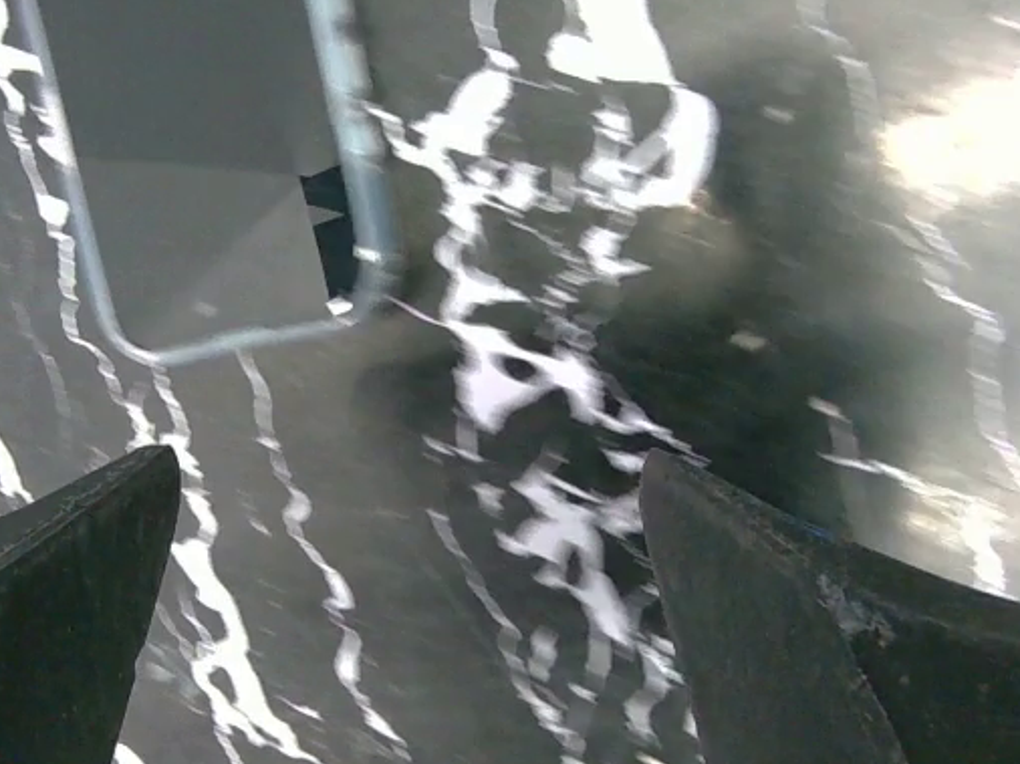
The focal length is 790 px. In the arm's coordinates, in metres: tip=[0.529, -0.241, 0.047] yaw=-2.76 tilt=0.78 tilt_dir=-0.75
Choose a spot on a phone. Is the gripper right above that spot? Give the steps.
Phone: pixel (184, 9)
Spot straight below the gripper: (448, 442)
Offset right in the image: about -0.054 m
Offset up in the image: about 0.088 m
Image right, in the arm's axes = (cos(yaw), sin(yaw)) = (cos(-2.76), sin(-2.76)) = (-0.928, -0.372)
Image up, in the arm's axes = (-sin(yaw), cos(yaw)) = (0.372, -0.928)
Move = offset right * image right + offset up * image up = -0.054 * (-0.928, -0.372) + 0.088 * (0.372, -0.928) = (0.083, -0.062) m
Goal = tip + move = (0.529, -0.241) + (0.083, -0.062) = (0.612, -0.303) m
Length of the move = sqrt(0.083^2 + (-0.062)^2) = 0.104 m
Lined up (within 0.02 m)? 0.104 >= 0.02, so no
